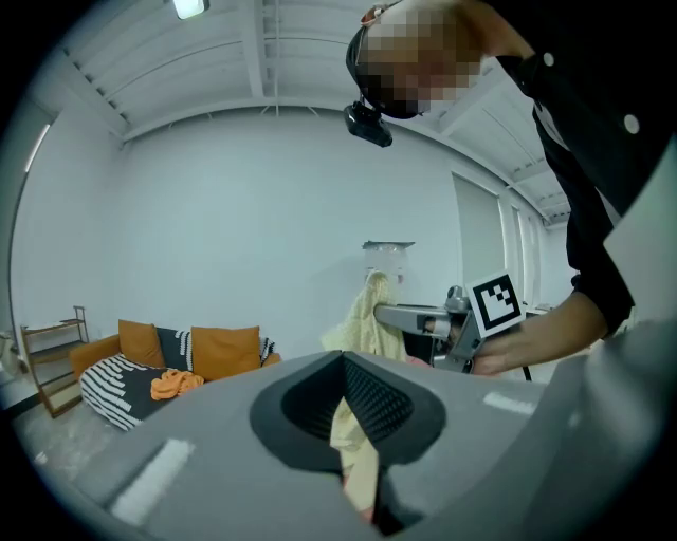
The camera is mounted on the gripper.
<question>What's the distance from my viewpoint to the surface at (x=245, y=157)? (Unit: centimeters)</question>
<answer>102.0 centimeters</answer>
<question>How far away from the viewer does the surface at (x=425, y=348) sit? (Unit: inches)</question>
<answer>8.1 inches</answer>
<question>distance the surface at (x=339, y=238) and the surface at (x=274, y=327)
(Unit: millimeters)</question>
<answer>804 millimeters</answer>
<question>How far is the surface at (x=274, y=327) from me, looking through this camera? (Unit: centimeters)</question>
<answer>106.8 centimeters</answer>
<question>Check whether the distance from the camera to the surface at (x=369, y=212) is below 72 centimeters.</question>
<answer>nope</answer>
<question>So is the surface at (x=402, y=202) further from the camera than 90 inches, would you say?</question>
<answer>nope</answer>
